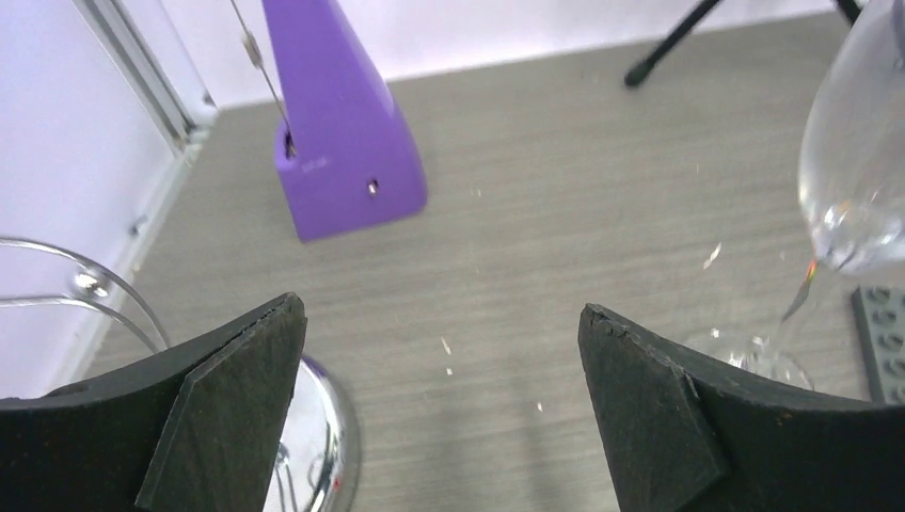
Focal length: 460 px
**How far are the gripper fingertips from the purple block? A rough figure will do. Say it as you would aloud.**
Twenty-two centimetres.

**How far are the gripper fingertips from the grey rod at (8, 242)? A rough figure will do. Say it as you would aloud.**
Thirty-nine centimetres.

